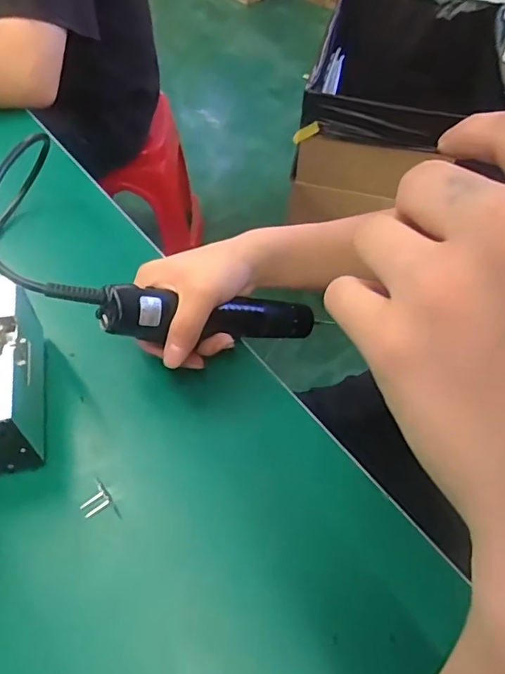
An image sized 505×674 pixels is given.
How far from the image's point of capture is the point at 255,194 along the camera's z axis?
1390mm

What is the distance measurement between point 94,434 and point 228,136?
156.4 cm

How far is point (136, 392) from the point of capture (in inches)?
16.81

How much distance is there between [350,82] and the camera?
131.3 centimetres

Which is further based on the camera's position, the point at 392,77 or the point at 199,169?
the point at 199,169

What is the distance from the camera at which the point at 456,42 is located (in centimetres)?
125.2

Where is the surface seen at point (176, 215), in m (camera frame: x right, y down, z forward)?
(-0.184, -0.296, 1.250)

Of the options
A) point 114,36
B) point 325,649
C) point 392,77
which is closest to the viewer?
point 325,649

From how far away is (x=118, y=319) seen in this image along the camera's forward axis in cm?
37.5

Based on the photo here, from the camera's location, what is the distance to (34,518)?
1.175 ft

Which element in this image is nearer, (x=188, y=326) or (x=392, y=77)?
(x=188, y=326)

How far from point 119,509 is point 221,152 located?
4.988 ft

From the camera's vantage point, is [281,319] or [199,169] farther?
[199,169]

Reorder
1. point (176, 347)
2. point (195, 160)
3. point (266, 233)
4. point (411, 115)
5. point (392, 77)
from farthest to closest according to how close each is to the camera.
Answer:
point (195, 160)
point (392, 77)
point (411, 115)
point (266, 233)
point (176, 347)

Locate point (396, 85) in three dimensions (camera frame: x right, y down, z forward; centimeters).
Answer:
(37.1, -64.9, 132.3)

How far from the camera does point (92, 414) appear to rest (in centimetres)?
41.2

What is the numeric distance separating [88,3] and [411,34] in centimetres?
85.4

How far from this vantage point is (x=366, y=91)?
1.344 m

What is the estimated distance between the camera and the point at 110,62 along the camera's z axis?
0.841 meters

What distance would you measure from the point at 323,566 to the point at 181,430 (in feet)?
0.483

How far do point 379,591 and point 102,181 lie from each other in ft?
3.126

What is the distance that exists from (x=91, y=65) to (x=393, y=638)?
865 millimetres

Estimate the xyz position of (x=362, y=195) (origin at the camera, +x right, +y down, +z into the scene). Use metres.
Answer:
(0.233, -0.300, 1.086)
